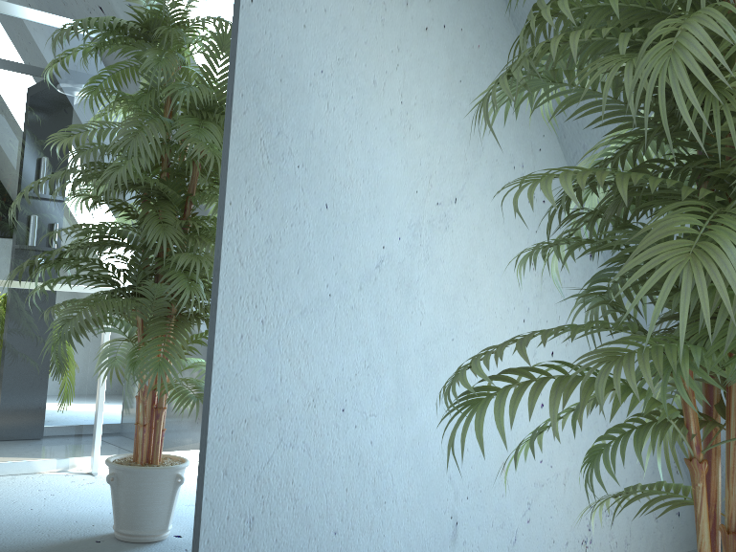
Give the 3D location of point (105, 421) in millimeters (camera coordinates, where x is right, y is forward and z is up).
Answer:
(-550, 1801, -305)

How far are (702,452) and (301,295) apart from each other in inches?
41.3

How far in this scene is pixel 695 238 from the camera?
111 centimetres

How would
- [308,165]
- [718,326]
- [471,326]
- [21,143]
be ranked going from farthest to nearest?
[471,326] > [308,165] > [21,143] > [718,326]

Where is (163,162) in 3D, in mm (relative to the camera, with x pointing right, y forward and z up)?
(-453, 1877, 253)

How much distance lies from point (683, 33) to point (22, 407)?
54.4 inches

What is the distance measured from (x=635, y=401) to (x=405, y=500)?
120 cm

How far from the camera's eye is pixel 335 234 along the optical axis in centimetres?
216

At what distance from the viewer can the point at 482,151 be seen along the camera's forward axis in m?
2.50

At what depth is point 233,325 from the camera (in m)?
1.97

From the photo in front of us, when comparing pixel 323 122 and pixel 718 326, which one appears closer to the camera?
pixel 718 326

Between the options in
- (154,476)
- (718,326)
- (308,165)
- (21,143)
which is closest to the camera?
(718,326)

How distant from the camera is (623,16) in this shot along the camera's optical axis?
1329 millimetres

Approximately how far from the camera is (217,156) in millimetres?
1962

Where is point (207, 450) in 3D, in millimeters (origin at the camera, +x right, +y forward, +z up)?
(-362, 1934, -392)

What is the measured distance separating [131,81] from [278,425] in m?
0.86

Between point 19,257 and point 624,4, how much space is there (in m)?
1.22

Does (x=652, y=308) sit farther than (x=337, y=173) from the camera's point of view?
Yes

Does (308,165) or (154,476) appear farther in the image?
(308,165)

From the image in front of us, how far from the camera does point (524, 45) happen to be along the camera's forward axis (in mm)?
1231

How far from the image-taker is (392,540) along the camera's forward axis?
2.28 metres

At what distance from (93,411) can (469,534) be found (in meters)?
1.19

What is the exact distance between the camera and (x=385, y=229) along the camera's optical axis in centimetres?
226
